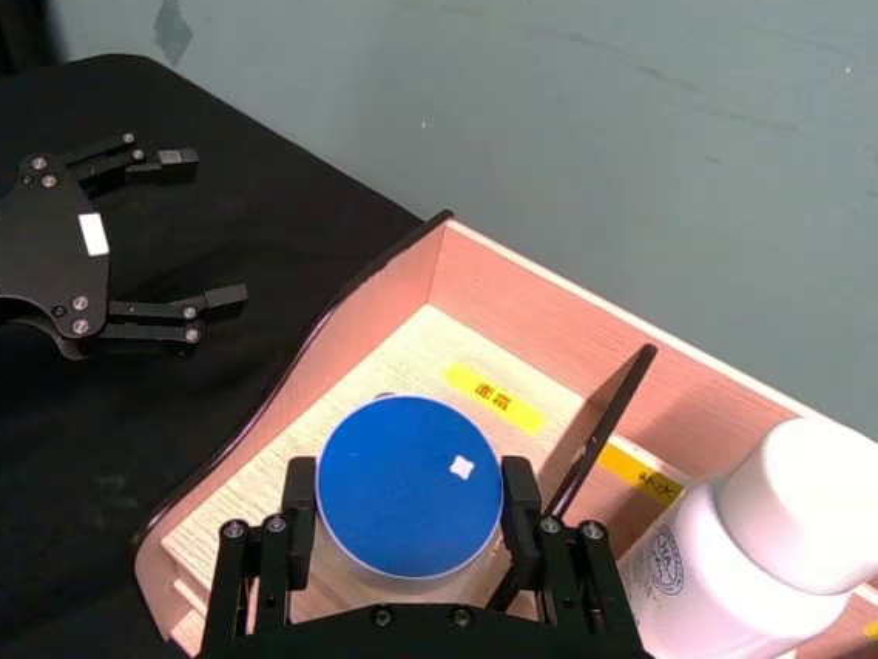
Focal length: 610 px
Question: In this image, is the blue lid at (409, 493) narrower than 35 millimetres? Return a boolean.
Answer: False

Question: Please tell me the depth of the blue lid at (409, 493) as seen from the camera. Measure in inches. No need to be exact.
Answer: Estimated at 6 inches.

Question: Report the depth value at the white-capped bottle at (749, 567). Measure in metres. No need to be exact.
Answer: 0.15 metres, roughly.

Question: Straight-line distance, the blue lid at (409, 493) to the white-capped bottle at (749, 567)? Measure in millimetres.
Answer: Estimated: 86 millimetres.

